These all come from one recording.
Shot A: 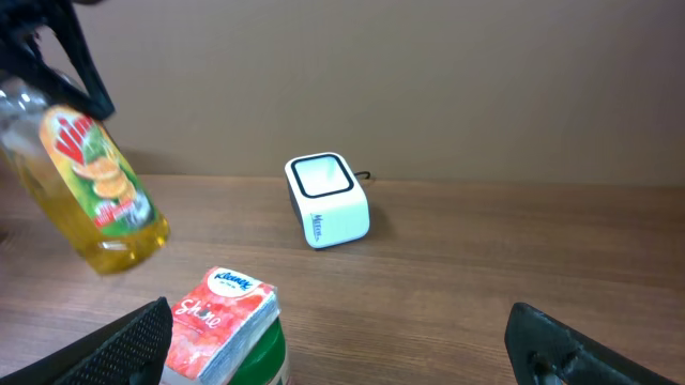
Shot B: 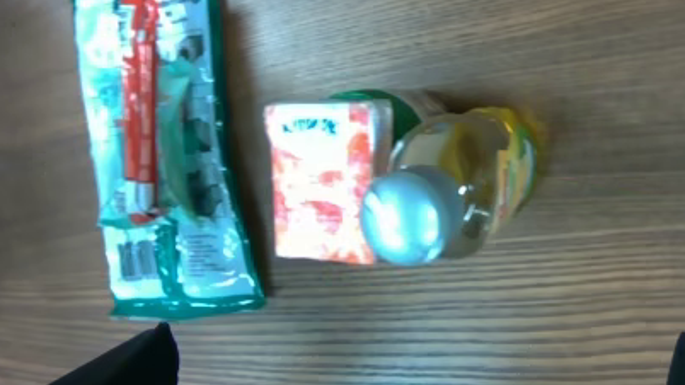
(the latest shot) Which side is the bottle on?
Right.
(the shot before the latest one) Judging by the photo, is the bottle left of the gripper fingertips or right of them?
Left.
